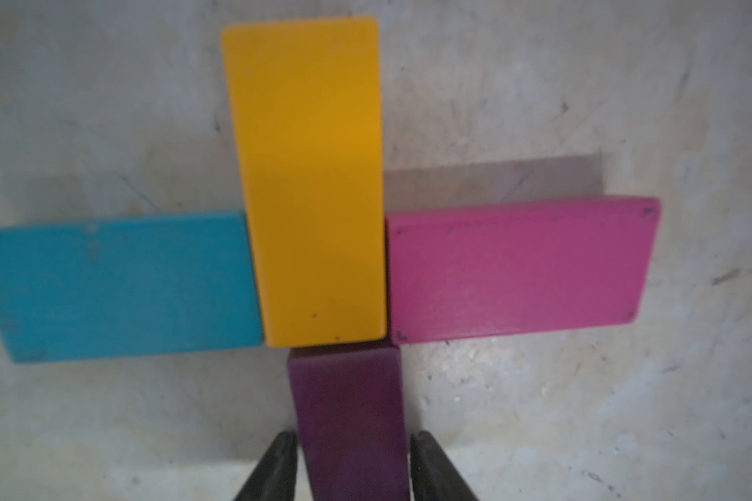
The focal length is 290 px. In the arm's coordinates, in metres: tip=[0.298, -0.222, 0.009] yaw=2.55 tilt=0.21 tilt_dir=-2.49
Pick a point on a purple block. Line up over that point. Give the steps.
Purple block: at (347, 396)
Going straight down, the gripper lands at: (344, 436)
Error right in the image ≈ 0.000 m
Error up in the image ≈ 0.027 m
Image right, in the arm's axes = (cos(yaw), sin(yaw)) = (cos(2.55), sin(2.55)) = (-0.830, 0.558)
Image up, in the arm's axes = (-sin(yaw), cos(yaw)) = (-0.558, -0.830)
Move = error right × image right + error up × image up = 0.000 × (-0.830, 0.558) + 0.027 × (-0.558, -0.830) = (-0.015, -0.022) m
New position = tip + move = (0.298, -0.222) + (-0.015, -0.022) = (0.283, -0.244) m
Length of the move = √((-0.015)² + (-0.022)²) = 0.027 m
Already lined up (within 0.02 m)? 0.027 ≥ 0.02, so no
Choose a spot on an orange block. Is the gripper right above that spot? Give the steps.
Orange block: at (307, 180)
Going straight down, the gripper lands at: (344, 436)
Error right in the image ≈ -0.008 m
Error up in the image ≈ 0.075 m
Image right, in the arm's axes = (cos(yaw), sin(yaw)) = (cos(2.55), sin(2.55)) = (-0.830, 0.558)
Image up, in the arm's axes = (-sin(yaw), cos(yaw)) = (-0.558, -0.830)
Move = error right × image right + error up × image up = -0.008 × (-0.830, 0.558) + 0.075 × (-0.558, -0.830) = (-0.035, -0.067) m
New position = tip + move = (0.298, -0.222) + (-0.035, -0.067) = (0.263, -0.289) m
Length of the move = √((-0.035)² + (-0.067)²) = 0.076 m
Lined up (within 0.02 m)? 0.076 ≥ 0.02, so no
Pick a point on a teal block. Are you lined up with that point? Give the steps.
Teal block: at (109, 288)
Going straight down, the gripper lands at: (344, 436)
Error right in the image ≈ -0.050 m
Error up in the image ≈ 0.055 m
Image right, in the arm's axes = (cos(yaw), sin(yaw)) = (cos(2.55), sin(2.55)) = (-0.830, 0.558)
Image up, in the arm's axes = (-sin(yaw), cos(yaw)) = (-0.558, -0.830)
Move = error right × image right + error up × image up = -0.050 × (-0.830, 0.558) + 0.055 × (-0.558, -0.830) = (0.011, -0.074) m
New position = tip + move = (0.298, -0.222) + (0.011, -0.074) = (0.309, -0.296) m
Length of the move = √(0.011² + (-0.074)²) = 0.075 m
Lined up (within 0.02 m)? 0.075 ≥ 0.02, so no
